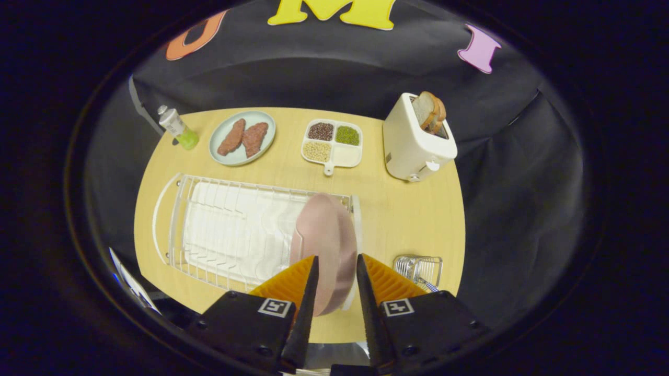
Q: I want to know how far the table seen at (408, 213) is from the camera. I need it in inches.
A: 16.7 inches
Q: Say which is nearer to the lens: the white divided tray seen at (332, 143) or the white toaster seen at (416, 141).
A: The white toaster
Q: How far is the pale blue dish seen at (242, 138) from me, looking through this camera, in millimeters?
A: 414 millimeters
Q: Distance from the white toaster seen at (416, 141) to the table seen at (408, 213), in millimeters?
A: 220 millimeters
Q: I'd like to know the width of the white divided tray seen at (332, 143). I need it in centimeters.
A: 16.9 centimeters
